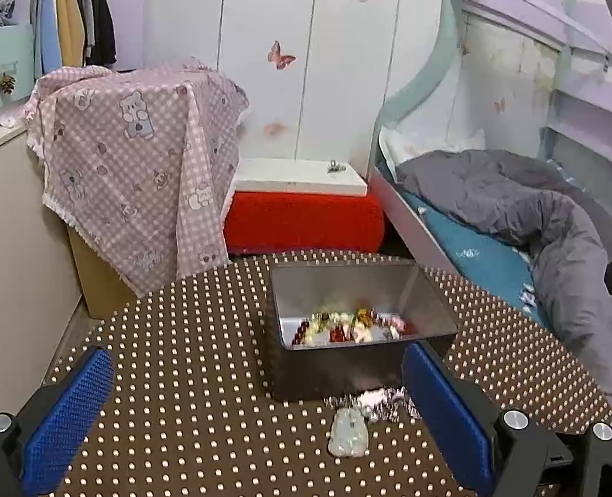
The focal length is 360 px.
- pale pendant in frame: yep
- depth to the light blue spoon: light blue spoon not visible
